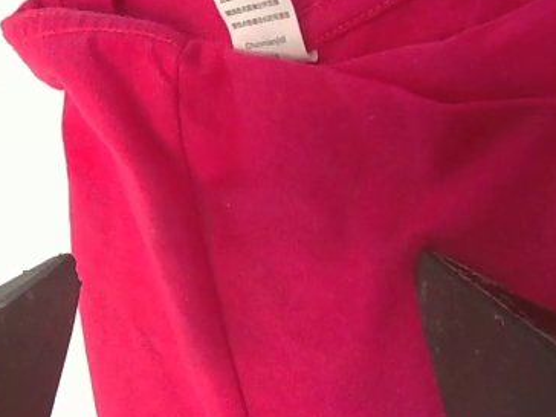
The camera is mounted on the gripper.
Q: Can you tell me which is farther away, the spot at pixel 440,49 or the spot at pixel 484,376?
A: The spot at pixel 440,49.
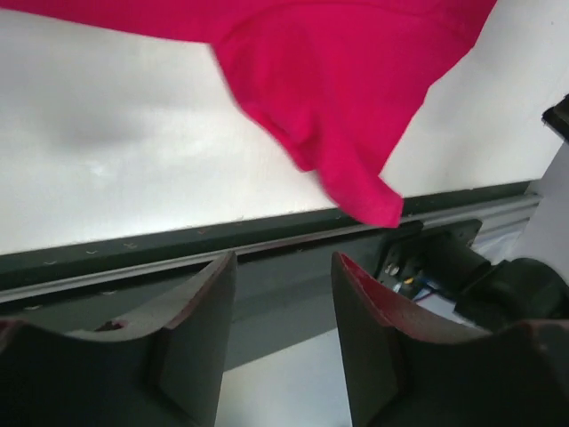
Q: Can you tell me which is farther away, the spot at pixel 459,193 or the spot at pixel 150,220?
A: The spot at pixel 459,193.
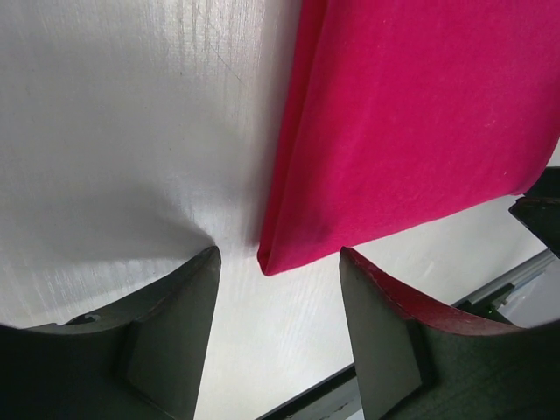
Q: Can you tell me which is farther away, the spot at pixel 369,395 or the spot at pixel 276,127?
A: The spot at pixel 276,127.
